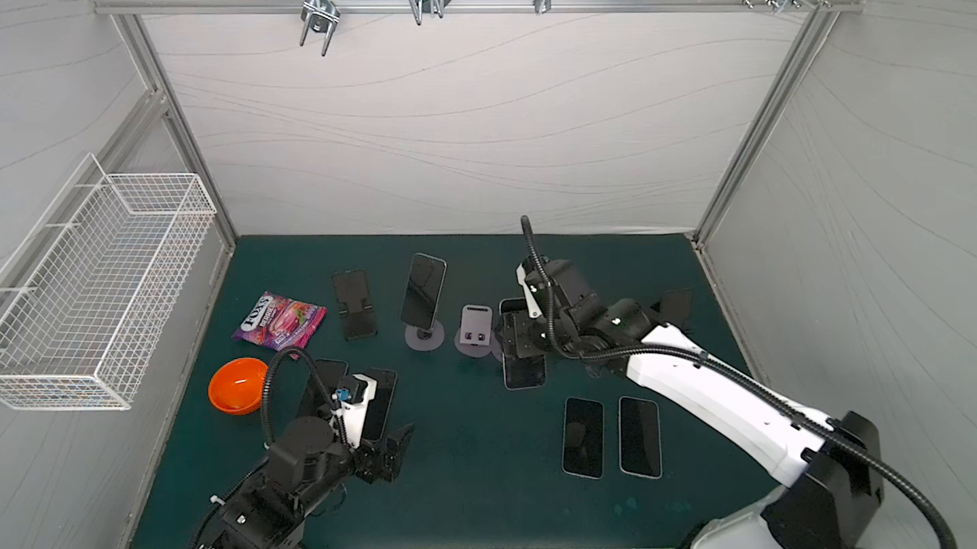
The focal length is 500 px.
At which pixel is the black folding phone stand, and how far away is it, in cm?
(352, 288), 102.2 cm
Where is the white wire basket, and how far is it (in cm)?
(92, 290), 72.4 cm
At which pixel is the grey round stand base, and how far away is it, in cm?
(419, 338), 105.4 cm
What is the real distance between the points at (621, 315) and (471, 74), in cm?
58.4
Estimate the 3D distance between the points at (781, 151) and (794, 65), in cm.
16.6
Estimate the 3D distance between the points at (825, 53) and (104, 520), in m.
1.48
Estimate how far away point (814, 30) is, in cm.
87.0
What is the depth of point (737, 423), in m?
0.48
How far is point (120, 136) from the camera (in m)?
0.84
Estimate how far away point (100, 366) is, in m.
0.55
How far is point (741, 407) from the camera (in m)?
0.47
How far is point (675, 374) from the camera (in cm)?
51.2
